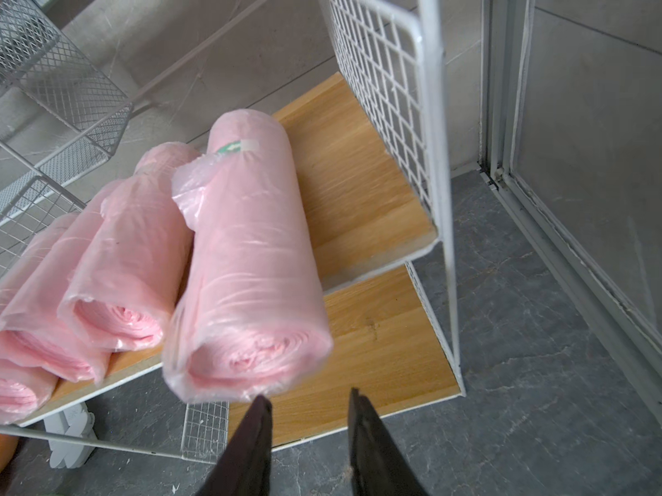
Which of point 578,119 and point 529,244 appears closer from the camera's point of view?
point 578,119

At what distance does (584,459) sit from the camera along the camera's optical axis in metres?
0.246

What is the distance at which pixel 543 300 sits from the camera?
12.60 inches

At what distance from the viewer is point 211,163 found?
142 millimetres

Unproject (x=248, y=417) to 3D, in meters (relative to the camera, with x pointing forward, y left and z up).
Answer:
(0.078, 0.024, -0.045)

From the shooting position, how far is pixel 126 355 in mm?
154

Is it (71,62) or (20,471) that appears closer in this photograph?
(71,62)

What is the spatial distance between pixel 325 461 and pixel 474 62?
1.584 feet

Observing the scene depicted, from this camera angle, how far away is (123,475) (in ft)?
1.283

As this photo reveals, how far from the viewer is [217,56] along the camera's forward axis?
1.085ft

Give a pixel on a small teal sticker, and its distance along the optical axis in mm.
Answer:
(232,148), 148 mm

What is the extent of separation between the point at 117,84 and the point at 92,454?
1.759ft

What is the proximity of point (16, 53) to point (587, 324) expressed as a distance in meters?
0.638

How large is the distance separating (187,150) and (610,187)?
0.407m

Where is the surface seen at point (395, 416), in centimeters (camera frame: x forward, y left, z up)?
(31.0, -7.0, -17.2)

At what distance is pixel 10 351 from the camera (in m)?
0.129

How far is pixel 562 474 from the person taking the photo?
0.245m

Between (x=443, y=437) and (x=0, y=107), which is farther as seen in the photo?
(x=0, y=107)
